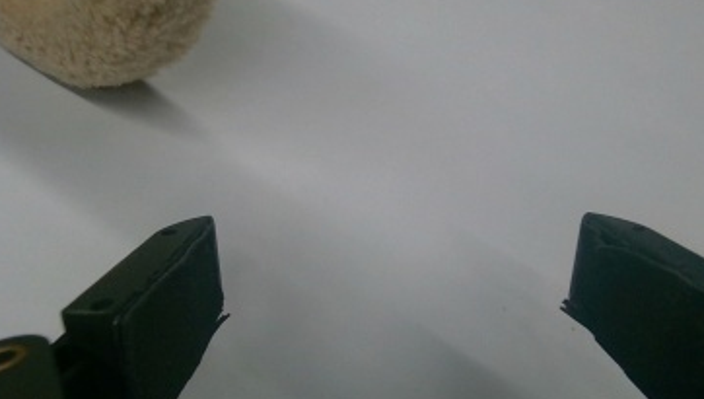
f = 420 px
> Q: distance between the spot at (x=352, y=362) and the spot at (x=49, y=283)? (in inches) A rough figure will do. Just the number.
3
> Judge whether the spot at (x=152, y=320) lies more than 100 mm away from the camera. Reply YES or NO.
NO.
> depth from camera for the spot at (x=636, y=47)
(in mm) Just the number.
256
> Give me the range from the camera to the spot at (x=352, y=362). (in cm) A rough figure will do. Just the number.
12
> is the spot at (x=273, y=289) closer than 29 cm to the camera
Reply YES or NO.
YES.
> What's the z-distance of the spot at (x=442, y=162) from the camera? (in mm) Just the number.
167
